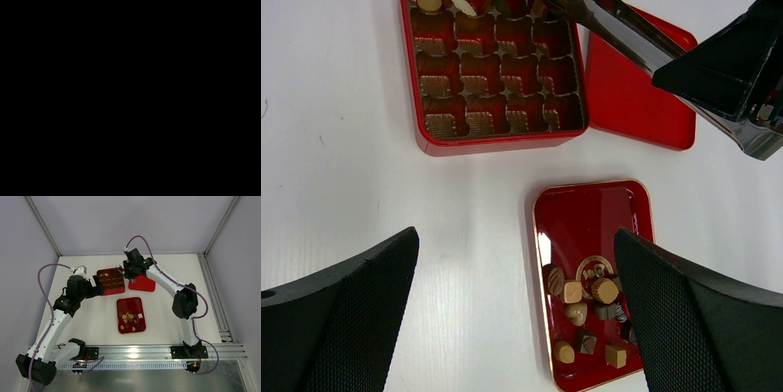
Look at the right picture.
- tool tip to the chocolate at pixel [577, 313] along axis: 54 millimetres
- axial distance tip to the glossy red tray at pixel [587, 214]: 160 millimetres
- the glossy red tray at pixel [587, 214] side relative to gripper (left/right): Right
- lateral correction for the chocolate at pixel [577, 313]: Right
